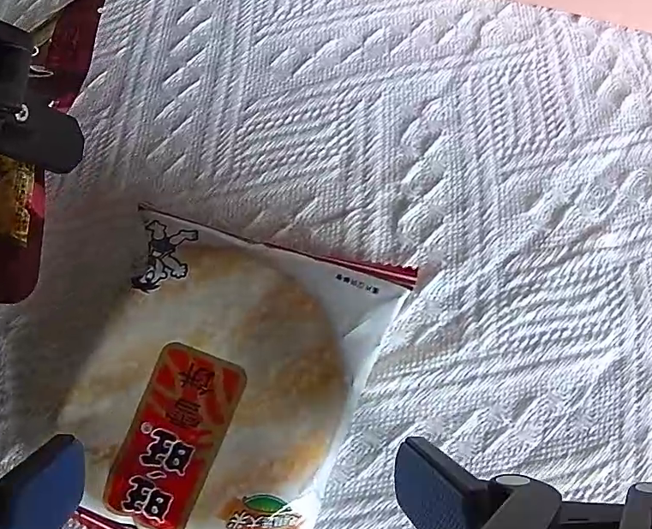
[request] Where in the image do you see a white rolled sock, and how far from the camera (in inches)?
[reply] I can't spot any white rolled sock.
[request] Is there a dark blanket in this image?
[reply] No
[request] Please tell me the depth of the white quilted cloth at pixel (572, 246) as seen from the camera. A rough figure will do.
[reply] It's 7 inches away.
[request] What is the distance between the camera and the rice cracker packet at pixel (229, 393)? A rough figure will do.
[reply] It's roughly 7 inches from the lens.
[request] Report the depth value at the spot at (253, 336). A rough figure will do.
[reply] 7 inches.
